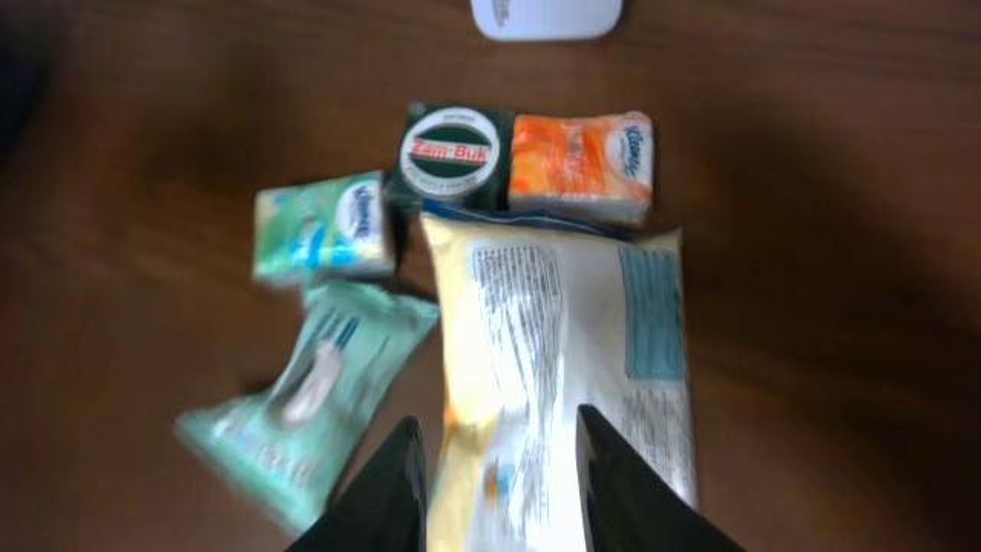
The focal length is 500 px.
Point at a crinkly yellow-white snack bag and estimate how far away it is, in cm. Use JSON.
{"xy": [560, 338], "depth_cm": 20.4}
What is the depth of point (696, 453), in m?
0.236
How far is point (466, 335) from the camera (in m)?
0.210
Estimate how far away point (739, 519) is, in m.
0.225
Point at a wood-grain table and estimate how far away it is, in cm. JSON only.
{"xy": [859, 308], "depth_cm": 24.5}
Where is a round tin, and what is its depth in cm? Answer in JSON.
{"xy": [452, 154], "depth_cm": 27.5}
